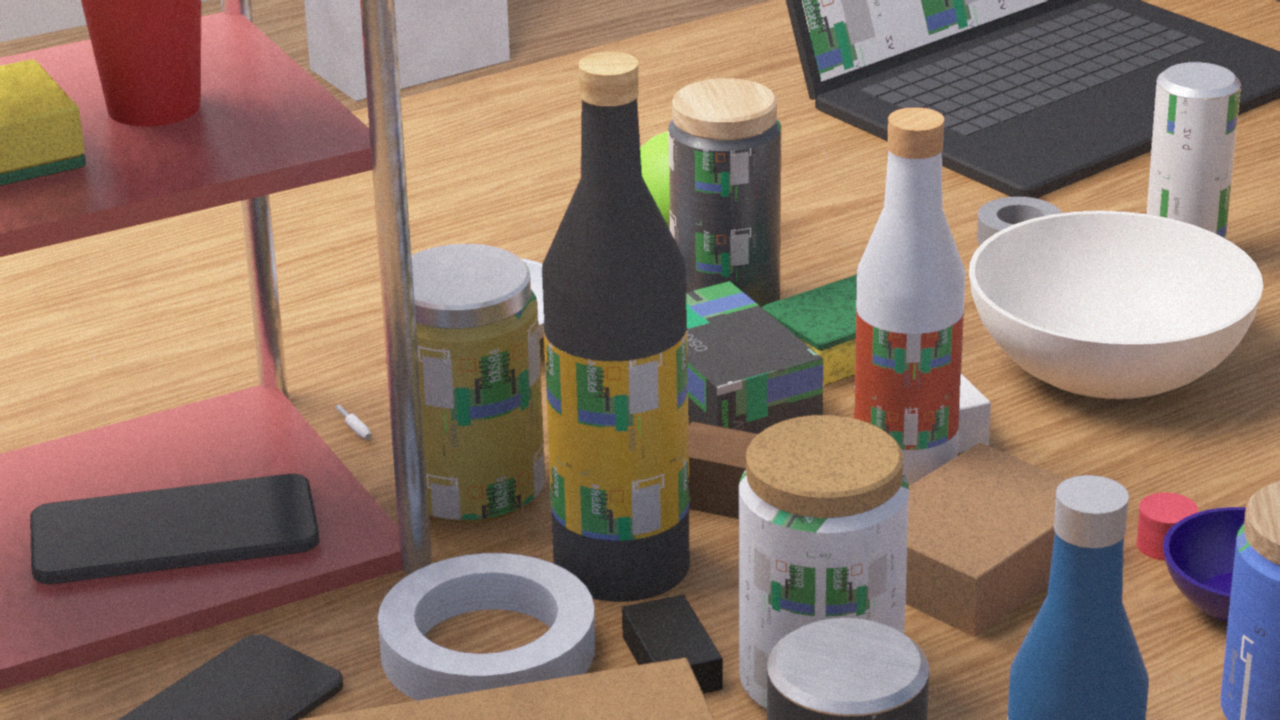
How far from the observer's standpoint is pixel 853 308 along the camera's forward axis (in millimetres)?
1724

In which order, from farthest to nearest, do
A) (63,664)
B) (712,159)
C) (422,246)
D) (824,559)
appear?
(422,246)
(712,159)
(63,664)
(824,559)

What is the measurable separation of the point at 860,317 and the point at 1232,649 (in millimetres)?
294

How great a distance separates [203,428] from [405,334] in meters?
0.243

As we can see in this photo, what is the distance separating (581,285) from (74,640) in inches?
13.01

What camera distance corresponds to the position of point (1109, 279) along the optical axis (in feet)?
5.796

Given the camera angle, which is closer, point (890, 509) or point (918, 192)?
point (890, 509)

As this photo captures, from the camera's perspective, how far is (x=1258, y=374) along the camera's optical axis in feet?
5.598

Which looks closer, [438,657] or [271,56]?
[438,657]

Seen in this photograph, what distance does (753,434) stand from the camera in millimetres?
1585

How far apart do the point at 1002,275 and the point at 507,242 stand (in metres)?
0.352

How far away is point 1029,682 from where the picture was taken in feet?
3.880

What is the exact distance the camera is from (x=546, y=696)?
133.7 cm

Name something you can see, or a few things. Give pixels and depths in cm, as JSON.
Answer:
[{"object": "jar", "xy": [727, 186], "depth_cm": 170.5}, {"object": "block", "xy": [672, 638], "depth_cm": 143.3}]

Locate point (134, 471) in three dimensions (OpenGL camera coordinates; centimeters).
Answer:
(-29.5, -6.5, -160.6)

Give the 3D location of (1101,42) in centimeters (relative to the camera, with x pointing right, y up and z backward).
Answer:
(35.9, 24.7, -214.2)

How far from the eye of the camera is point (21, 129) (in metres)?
1.367

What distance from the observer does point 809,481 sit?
4.398ft
